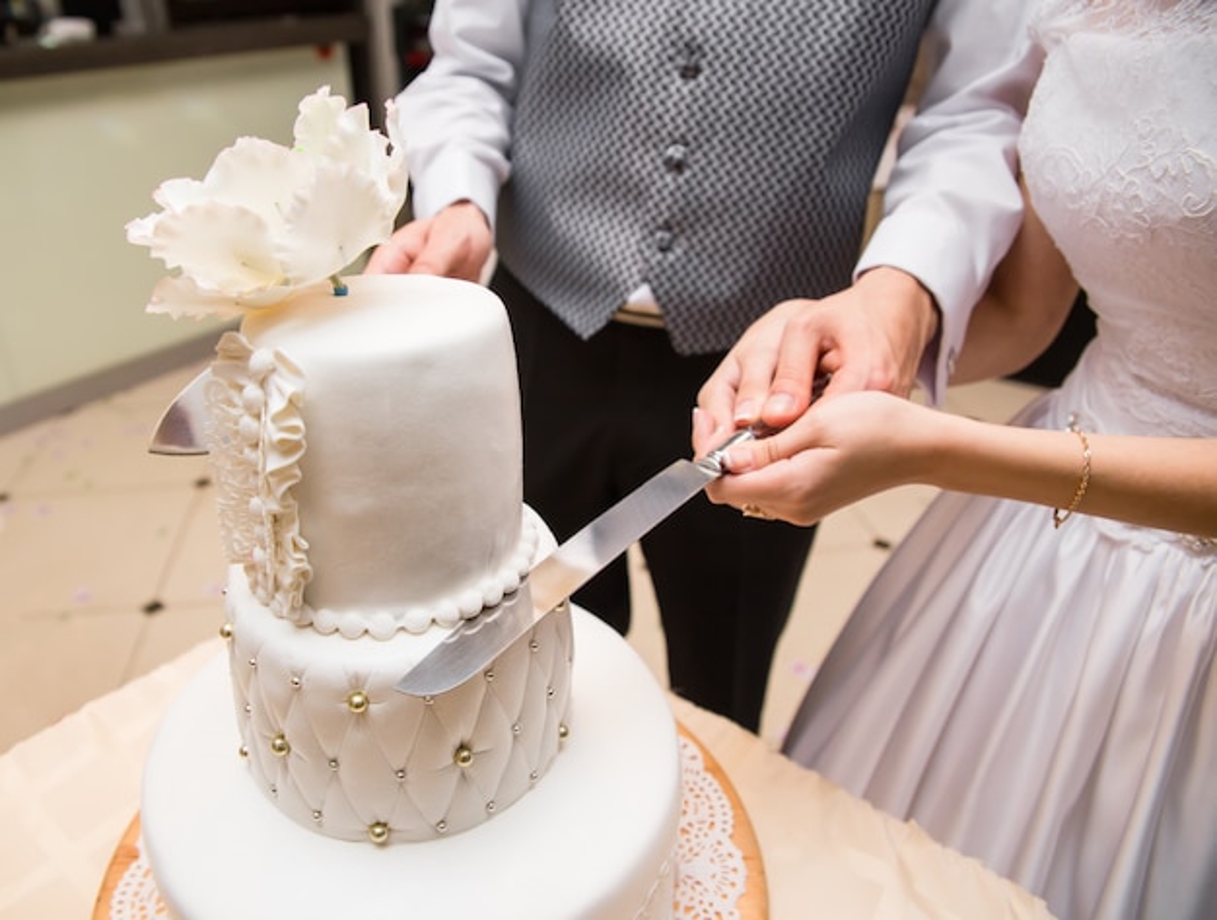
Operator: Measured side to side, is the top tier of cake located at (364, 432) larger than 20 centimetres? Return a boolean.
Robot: false
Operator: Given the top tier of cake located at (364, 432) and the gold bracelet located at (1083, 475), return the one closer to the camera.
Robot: It's the top tier of cake.
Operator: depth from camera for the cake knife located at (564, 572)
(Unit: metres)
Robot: The cake knife located at (564, 572) sits about 0.648 metres away.
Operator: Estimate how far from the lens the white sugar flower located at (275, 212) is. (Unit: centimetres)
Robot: The camera is 59.0 centimetres from the white sugar flower located at (275, 212).
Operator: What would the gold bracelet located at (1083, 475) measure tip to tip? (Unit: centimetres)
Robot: close to 6.5 centimetres
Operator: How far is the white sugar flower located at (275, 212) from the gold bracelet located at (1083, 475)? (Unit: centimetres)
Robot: 45.3 centimetres
